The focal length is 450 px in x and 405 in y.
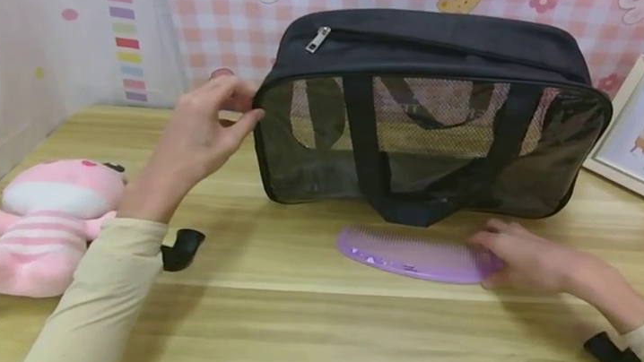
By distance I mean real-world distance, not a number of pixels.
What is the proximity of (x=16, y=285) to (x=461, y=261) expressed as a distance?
0.448 meters

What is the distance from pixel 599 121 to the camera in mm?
401

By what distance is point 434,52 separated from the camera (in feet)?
1.374

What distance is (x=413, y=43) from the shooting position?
42.7cm

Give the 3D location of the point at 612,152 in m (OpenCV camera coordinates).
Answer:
(0.420, -0.044, 0.603)

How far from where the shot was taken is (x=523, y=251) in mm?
430

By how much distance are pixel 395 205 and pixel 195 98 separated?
25.6 centimetres

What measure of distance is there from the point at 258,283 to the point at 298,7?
1.359 ft

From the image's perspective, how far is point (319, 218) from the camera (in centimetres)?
57.7

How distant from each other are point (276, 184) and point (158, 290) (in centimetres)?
17.3

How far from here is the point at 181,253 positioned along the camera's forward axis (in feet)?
1.441

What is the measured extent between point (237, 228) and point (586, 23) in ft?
1.842

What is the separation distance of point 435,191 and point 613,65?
36.7cm

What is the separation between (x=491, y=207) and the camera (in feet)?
1.896

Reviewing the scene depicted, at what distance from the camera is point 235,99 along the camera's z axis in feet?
1.472

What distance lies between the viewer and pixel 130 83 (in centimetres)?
76.8

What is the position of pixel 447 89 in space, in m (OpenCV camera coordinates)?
(0.195, -0.157, 0.669)

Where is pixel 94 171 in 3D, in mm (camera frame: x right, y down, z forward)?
(-262, -14, 562)
